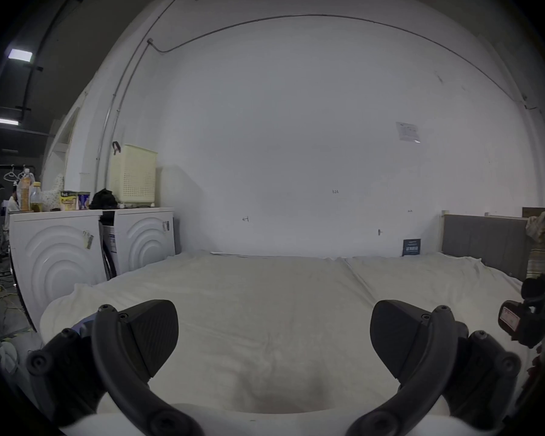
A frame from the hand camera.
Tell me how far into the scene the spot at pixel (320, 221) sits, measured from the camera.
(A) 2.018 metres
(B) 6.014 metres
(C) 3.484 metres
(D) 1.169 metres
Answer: (D) 1.169 metres
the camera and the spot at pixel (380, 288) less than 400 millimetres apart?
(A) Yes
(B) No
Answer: (B) No
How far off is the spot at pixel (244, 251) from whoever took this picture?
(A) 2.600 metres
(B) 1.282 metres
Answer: (B) 1.282 metres
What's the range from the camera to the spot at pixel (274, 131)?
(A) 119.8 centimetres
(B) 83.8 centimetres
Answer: (A) 119.8 centimetres
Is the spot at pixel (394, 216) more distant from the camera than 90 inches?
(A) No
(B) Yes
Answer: (A) No
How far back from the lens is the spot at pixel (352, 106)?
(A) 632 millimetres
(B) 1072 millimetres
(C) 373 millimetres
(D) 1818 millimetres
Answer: (B) 1072 millimetres
